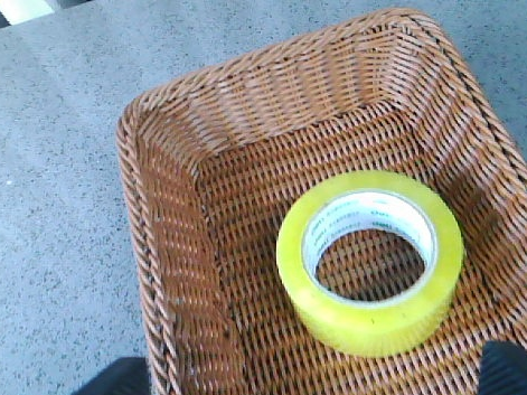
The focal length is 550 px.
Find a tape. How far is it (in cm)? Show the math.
Location: (351, 201)
Edge pixels: (369, 171), (369, 356)
Span in the image = 356 - 171 = 185 px
True span ≈ 11.8 cm
Distance from the camera = focal length × true span / span in the image = 550 × 11.8 / 185 = 35.1 cm
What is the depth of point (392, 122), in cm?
43.0
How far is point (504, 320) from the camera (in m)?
0.350
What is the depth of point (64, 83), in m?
0.517
